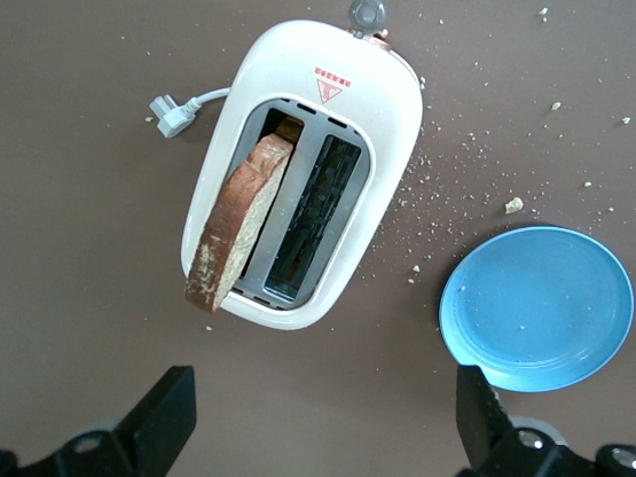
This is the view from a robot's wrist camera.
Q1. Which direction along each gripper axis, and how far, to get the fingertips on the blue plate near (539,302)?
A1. The hand-frame displacement from the fingertips to the blue plate near (539,302) is 0.209 m to the right, 0.069 m down and 0.311 m forward.

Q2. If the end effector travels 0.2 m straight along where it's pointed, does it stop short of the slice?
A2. no

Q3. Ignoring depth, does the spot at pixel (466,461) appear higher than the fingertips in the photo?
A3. No.

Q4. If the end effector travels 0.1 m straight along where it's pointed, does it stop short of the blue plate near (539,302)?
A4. yes

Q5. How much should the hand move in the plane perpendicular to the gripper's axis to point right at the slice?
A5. 0.048 m to the left and 0.063 m up should do it.

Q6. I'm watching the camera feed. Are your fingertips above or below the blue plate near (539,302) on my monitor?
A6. The fingertips appear below the blue plate near (539,302) in the photo.

